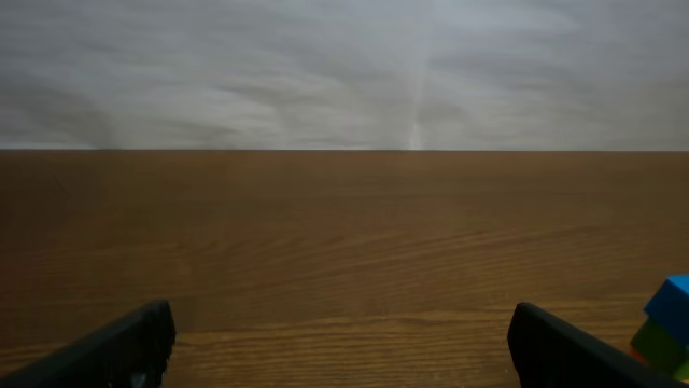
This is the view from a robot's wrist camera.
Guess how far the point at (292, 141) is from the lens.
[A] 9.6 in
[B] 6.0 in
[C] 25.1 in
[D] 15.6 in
[C]

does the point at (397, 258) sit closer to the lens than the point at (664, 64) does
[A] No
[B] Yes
[B]

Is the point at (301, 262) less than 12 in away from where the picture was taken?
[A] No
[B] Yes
[A]

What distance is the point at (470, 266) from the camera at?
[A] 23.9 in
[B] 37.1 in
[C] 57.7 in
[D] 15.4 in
[D]

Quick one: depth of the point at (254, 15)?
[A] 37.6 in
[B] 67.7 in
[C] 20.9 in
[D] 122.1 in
[C]

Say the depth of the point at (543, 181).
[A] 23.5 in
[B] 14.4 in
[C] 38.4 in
[A]

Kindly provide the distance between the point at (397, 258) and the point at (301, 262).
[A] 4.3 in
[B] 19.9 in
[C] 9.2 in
[A]

